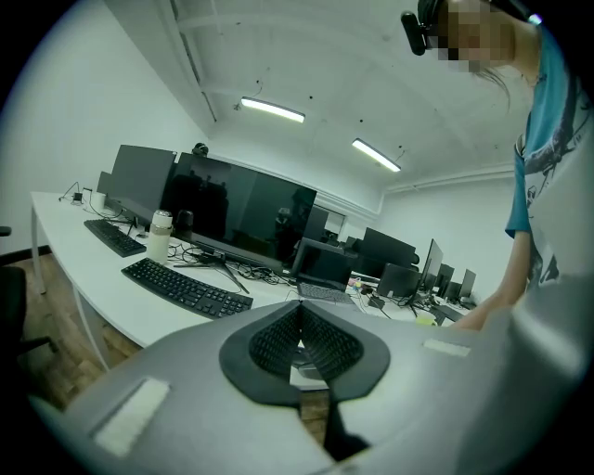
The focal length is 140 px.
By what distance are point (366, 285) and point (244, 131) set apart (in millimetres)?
3948

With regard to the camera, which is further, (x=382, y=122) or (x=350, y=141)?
(x=350, y=141)

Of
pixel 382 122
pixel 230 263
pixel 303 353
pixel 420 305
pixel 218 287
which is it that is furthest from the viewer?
pixel 382 122

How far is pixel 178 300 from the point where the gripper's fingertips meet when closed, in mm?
397

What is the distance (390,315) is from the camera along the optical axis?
611 mm

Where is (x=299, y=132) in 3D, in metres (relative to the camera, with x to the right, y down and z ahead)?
(0.015, -2.477, 2.952)

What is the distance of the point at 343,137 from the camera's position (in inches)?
106.15

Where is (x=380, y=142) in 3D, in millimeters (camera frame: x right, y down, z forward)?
(1718, -1949, 2405)

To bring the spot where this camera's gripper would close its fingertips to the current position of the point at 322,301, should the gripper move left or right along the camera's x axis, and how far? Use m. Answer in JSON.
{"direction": "right", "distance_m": 0.101}

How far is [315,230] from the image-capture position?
950 mm

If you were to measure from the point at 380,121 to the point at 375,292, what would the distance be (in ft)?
9.346

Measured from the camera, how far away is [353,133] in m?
2.472

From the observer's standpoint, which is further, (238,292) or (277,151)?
(277,151)

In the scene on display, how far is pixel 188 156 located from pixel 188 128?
2971 mm

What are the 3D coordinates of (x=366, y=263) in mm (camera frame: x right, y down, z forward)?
(534, 227, 1036)

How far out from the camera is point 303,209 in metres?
0.543

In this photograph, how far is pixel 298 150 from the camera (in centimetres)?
313.3

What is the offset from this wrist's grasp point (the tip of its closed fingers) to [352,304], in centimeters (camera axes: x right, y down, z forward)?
(26.2, 30.3, 53.0)

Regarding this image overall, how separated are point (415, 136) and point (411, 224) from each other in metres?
1.863

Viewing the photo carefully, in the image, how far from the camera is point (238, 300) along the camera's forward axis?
399mm

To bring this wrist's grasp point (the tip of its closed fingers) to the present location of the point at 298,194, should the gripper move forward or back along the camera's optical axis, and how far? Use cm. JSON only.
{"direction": "forward", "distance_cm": 42.3}

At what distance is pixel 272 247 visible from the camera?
0.546 metres

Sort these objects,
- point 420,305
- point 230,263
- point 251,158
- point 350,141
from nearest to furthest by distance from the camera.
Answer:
point 230,263
point 420,305
point 350,141
point 251,158

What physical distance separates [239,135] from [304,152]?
5.474ft

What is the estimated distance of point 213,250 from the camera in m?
0.519

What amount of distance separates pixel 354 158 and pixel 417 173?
1632 mm
